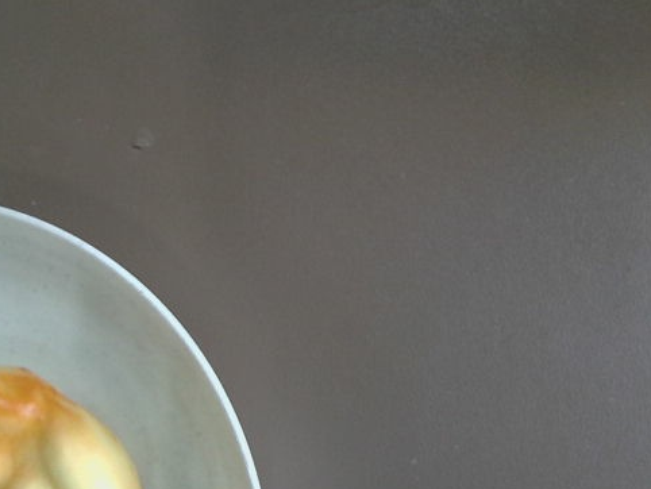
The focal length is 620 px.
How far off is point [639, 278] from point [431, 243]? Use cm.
6.2
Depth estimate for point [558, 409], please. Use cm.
19.1
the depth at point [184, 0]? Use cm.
20.5
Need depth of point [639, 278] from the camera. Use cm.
19.2
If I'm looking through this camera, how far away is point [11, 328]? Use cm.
19.0
